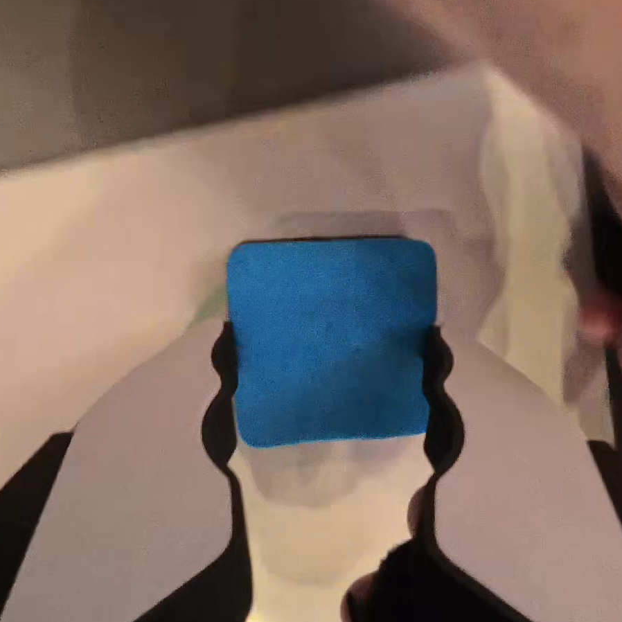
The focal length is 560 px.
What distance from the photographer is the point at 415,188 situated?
0.156m

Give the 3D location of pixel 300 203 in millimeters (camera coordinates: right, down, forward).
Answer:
(-2, -27, 153)

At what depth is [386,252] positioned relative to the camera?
5.31 inches

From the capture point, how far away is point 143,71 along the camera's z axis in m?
0.146

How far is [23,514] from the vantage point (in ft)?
0.250

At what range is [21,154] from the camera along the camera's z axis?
14.6 centimetres

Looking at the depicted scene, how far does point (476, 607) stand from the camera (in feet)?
0.207

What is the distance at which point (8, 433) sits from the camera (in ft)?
0.504

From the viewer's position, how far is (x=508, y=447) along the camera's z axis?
0.288 ft

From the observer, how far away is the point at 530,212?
159 mm

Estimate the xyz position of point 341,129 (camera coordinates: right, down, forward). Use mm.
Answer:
(9, -46, 152)
